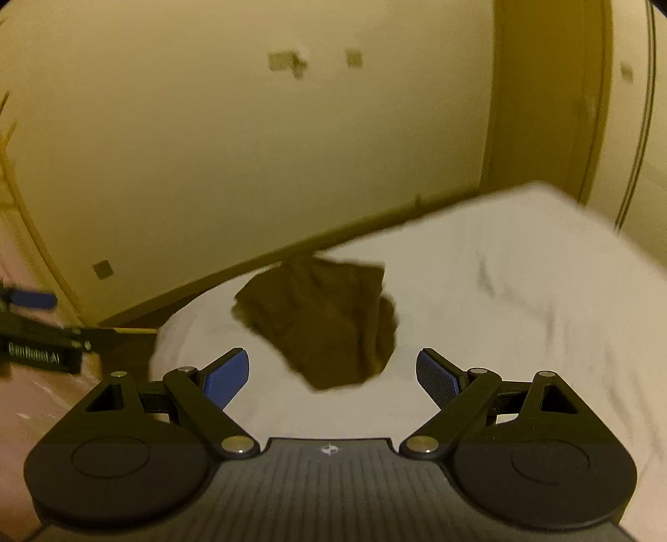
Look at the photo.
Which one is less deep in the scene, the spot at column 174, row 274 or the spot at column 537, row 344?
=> The spot at column 537, row 344
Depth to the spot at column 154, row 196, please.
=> About 1075 mm
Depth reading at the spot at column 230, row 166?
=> About 1141 mm
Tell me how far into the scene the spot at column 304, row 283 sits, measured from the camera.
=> About 553 mm
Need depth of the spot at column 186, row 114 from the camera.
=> About 920 mm
